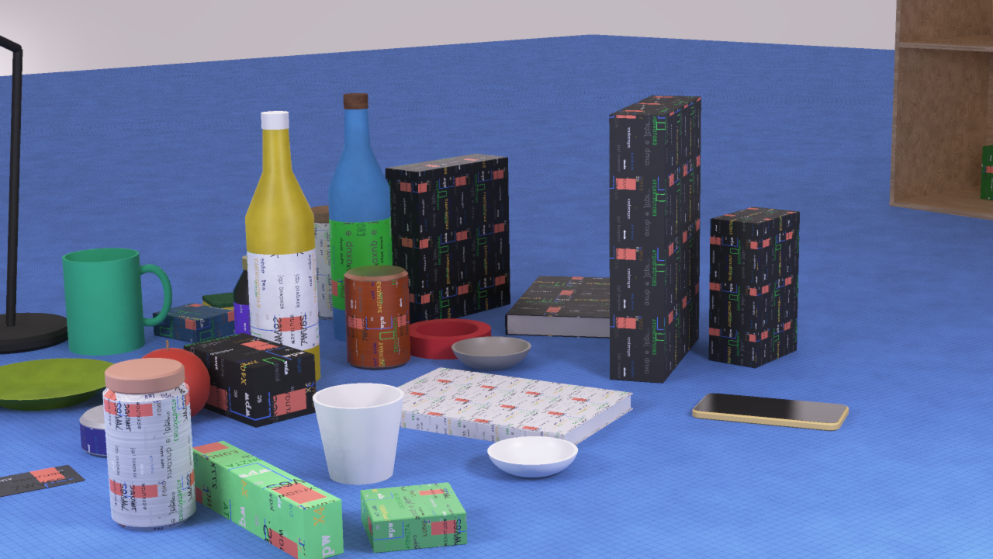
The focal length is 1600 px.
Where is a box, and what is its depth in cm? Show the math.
Position in the image: (753, 286)
Edge pixels: (753, 367), (755, 207)
Apparent size = sqrt((755 - 753)^2 + (367 - 207)^2) = 160 px
Real size ≈ 18.5 cm
Depth = focal length * real size / apparent size = 1600 * 18.5 / 160 = 185.0 cm
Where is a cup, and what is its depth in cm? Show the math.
Position in the image: (359, 430)
Edge pixels: (320, 433), (398, 433)
Apparent size = 398 - 320 = 78 px
Real size ≈ 7.0 cm
Depth = focal length * real size / apparent size = 1600 * 7.0 / 78 = 143.6 cm
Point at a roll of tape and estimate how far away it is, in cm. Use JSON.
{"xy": [443, 336], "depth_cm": 197.1}
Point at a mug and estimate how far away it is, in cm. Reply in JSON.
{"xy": [108, 300], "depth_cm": 192.0}
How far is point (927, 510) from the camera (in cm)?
136.8
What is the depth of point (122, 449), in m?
1.334
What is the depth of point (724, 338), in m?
1.840
